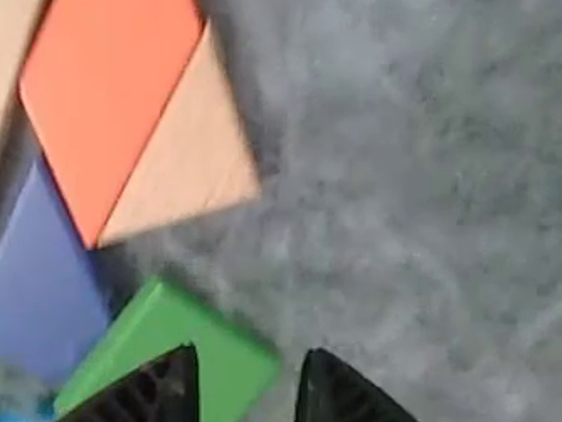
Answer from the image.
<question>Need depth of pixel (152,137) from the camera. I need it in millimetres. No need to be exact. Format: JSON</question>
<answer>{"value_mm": 141}</answer>
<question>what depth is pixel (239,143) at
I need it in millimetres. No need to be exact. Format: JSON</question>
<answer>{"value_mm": 143}</answer>
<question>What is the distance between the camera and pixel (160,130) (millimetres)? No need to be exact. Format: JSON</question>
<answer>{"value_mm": 141}</answer>
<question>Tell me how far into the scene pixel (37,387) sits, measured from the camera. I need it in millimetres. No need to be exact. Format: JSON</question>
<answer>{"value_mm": 170}</answer>
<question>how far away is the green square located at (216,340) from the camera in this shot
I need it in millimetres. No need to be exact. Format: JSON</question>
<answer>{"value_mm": 157}</answer>
